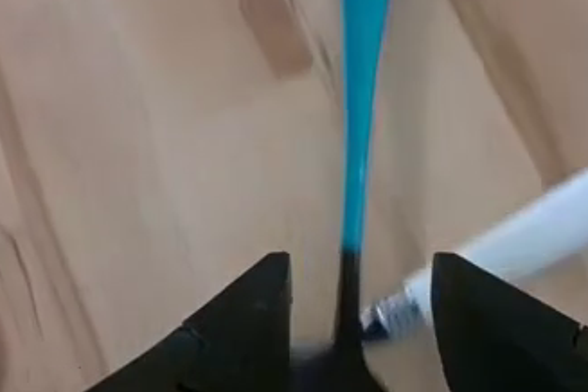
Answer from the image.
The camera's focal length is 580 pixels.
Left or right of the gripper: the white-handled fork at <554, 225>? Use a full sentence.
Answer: Horizontally, the white-handled fork at <554, 225> is offset from the gripper to the right.
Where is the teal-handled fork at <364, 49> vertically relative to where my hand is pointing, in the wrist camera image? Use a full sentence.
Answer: Looking through the wrist camera, the vertical separation between the gripper's forward line and the teal-handled fork at <364, 49> is 3 cm up.
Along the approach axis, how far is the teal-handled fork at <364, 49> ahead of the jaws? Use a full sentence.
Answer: To be level with the teal-handled fork at <364, 49>, the gripper must still advance 6 cm.
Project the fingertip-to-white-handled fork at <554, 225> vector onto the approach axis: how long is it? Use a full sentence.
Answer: Along the gripper's pointing direction, the white-handled fork at <554, 225> lies ahead of the fingertips by 4 cm.
